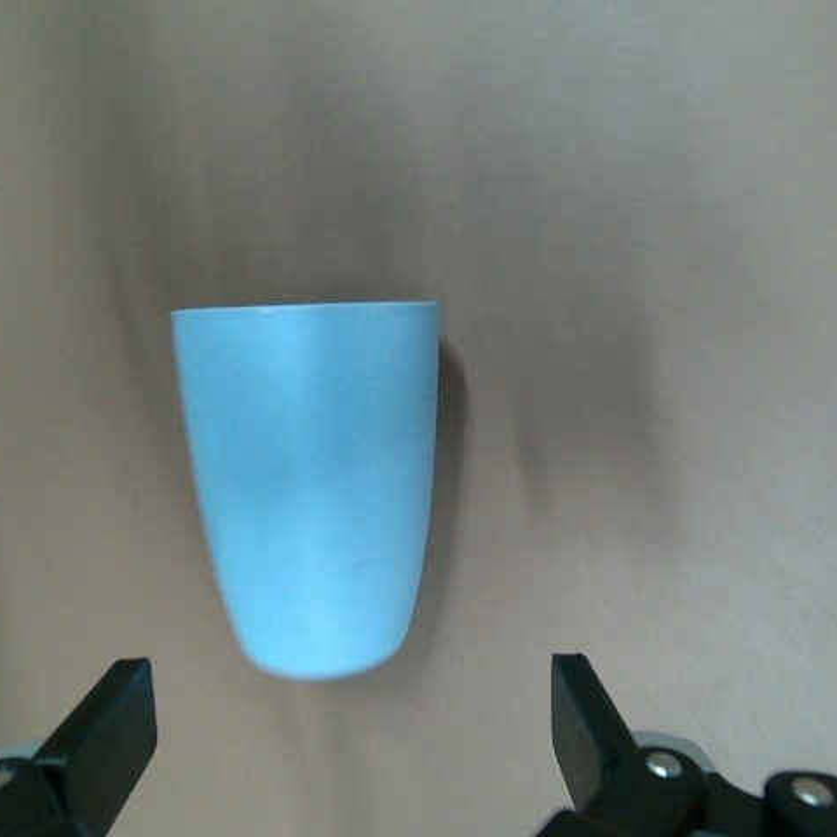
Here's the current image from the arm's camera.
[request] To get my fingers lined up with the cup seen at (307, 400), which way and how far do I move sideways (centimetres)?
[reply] 1.0 centimetres left.
